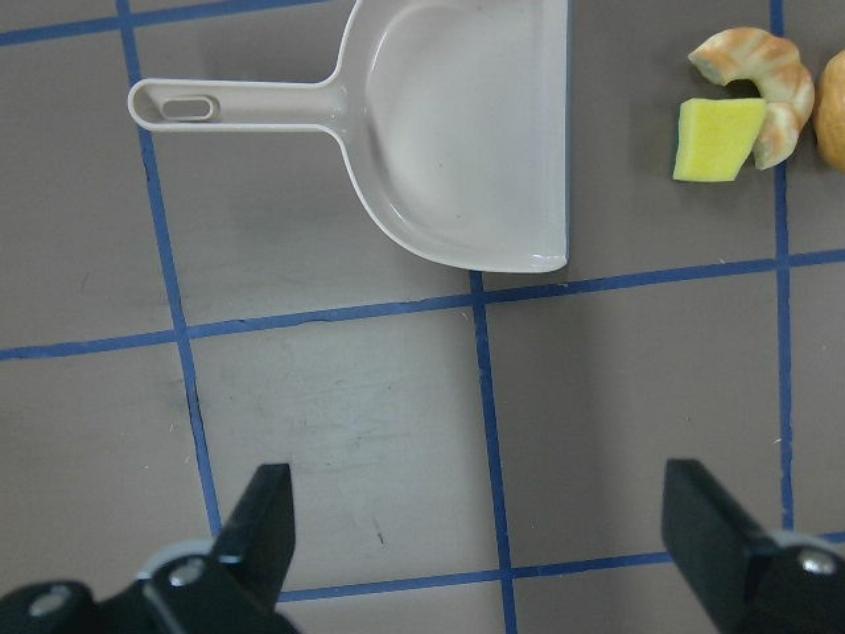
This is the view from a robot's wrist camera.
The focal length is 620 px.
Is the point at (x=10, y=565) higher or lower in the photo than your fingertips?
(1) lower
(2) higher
1
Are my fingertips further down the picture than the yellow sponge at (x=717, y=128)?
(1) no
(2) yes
2
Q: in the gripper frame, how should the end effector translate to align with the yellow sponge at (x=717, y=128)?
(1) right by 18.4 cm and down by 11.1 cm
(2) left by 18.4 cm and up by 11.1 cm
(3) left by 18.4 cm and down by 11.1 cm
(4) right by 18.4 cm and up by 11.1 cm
4
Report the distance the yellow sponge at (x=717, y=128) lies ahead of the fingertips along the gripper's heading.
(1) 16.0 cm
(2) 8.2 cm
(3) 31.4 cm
3
